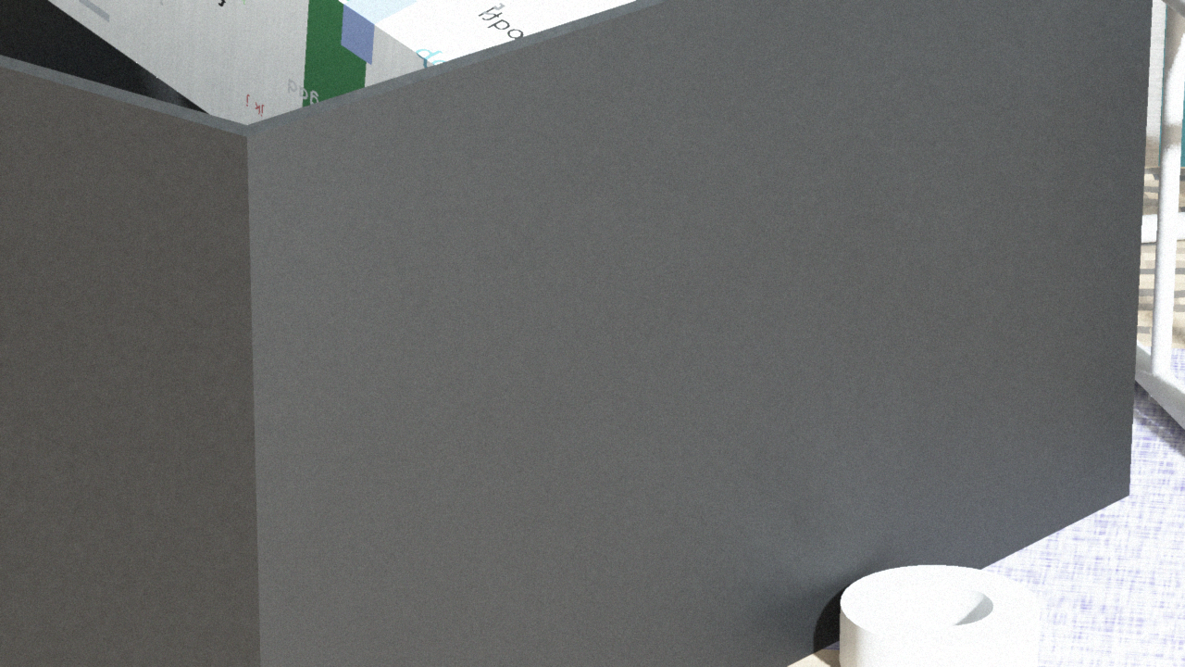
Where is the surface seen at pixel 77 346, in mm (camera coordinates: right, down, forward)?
(-136, 3, 1192)

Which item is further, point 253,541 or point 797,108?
point 797,108

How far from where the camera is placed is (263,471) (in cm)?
116.0

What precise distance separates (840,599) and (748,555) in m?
0.053

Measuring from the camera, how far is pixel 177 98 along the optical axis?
1.526 meters

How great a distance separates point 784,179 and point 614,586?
127 millimetres

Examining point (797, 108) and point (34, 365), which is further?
point (797, 108)

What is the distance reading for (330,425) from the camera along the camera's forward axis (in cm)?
117.6

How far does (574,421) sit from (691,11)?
11.8 cm

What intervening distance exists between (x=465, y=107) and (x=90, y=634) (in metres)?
0.176

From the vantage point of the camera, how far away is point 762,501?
1.330m

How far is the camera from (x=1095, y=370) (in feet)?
4.766

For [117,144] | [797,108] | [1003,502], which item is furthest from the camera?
[1003,502]

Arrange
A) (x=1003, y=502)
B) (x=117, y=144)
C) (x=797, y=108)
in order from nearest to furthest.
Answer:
1. (x=117, y=144)
2. (x=797, y=108)
3. (x=1003, y=502)

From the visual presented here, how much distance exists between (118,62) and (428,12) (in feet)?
0.959

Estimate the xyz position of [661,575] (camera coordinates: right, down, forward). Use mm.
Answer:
(20, 70, 1301)

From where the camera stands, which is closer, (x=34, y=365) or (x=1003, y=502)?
(x=34, y=365)

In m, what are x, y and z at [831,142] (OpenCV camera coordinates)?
(0.069, -0.055, 1.315)

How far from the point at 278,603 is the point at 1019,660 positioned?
10.49 inches

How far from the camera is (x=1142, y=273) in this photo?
5.549 ft

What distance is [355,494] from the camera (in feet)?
3.904

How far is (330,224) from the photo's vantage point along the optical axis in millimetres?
1158

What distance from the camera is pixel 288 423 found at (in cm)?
116.3
